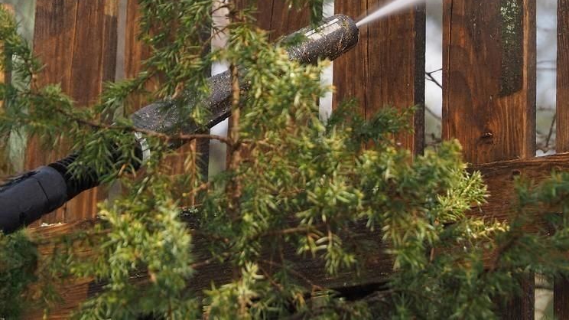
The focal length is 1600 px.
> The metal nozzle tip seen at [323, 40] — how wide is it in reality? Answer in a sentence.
I'd say 0.04 m.
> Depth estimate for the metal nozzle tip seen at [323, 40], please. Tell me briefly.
About 1.69 m from the camera.
